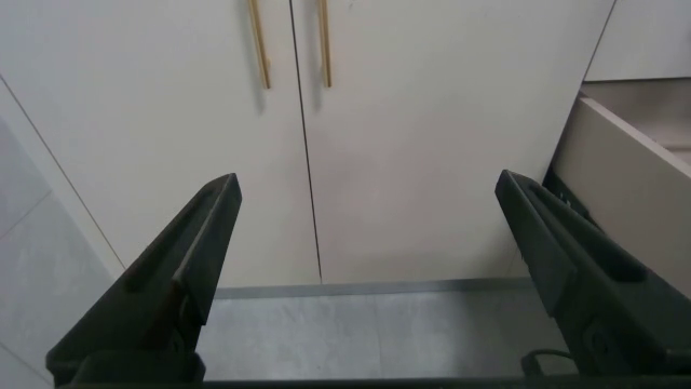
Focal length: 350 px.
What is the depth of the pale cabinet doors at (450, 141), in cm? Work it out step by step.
Actual size ≈ 39.7 cm
Edge pixels: (308, 141), (557, 141)
Size in the image = 557 - 308 = 249 px
Distance = focal length * actual size / size in the image = 350 * 39.7 / 249 = 55.8 cm
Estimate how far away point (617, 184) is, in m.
0.453
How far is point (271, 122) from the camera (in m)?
0.505
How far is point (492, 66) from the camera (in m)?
0.473
